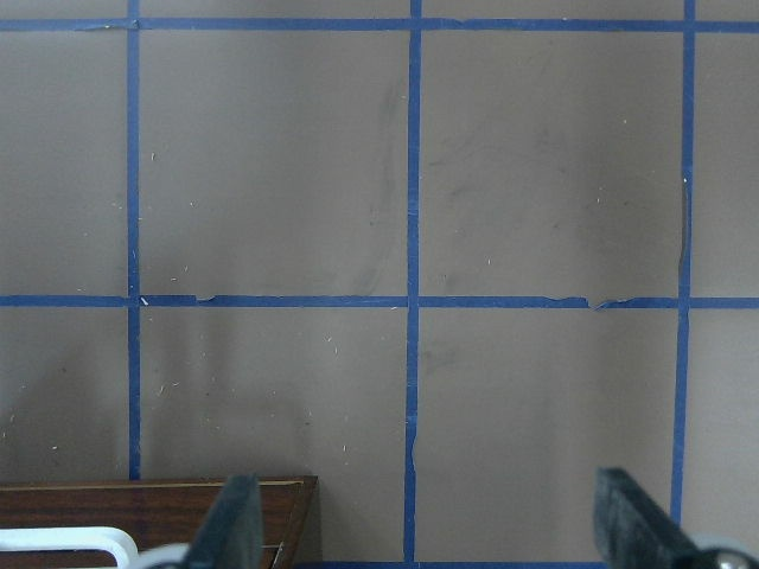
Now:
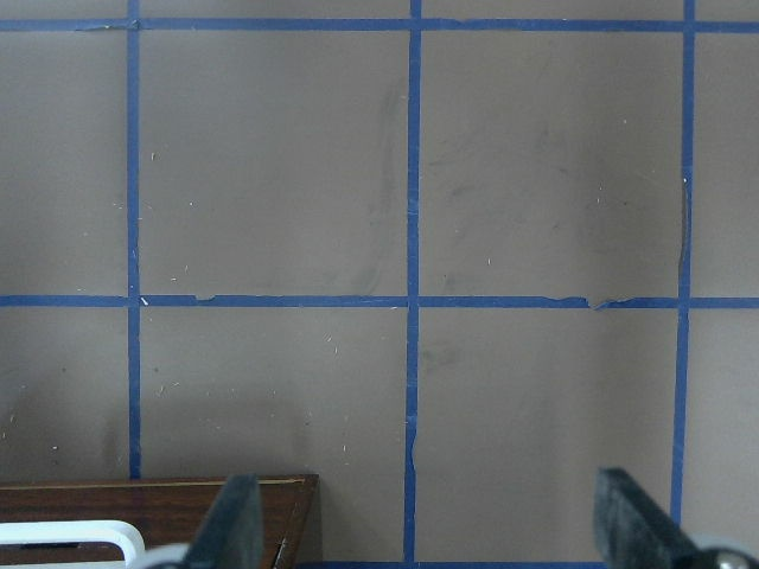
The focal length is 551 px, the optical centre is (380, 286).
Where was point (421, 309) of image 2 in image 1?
[421, 310]
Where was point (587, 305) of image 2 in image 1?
[587, 305]
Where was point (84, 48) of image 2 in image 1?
[84, 47]
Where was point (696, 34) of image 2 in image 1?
[696, 34]
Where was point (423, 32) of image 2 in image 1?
[424, 32]
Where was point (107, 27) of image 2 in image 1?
[107, 27]
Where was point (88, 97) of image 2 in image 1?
[88, 97]
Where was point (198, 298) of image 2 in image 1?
[198, 298]
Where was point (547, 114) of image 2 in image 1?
[547, 114]
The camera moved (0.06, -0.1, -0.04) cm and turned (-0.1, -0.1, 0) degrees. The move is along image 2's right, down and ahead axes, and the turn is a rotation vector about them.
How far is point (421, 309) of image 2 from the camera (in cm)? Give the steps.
Same point in image 1: (421, 310)
Lens distortion: small
Corrected for the turn = (421, 310) rotated by (0.1, 0.1, 0) degrees = (422, 309)
Parallax in x = 422 − 421 = 1 px, too small to triangulate
Estimated depth ≈ 48.3 cm
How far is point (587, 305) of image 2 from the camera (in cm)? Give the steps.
Same point in image 1: (587, 305)
Lens distortion: small
Corrected for the turn = (587, 305) rotated by (0.1, 0.1, 0) degrees = (588, 304)
Parallax in x = 588 − 587 = 1 px, too small to triangulate
Estimated depth ≈ 48.3 cm
